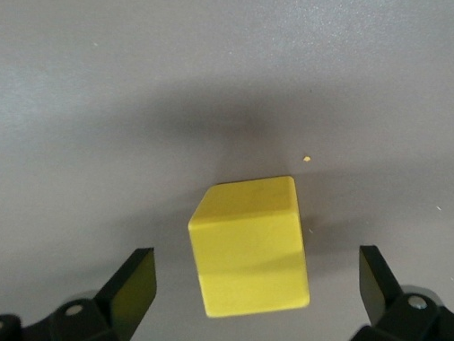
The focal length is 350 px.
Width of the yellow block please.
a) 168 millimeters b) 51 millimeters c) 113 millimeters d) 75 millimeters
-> b)
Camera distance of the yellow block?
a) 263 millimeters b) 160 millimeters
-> b)
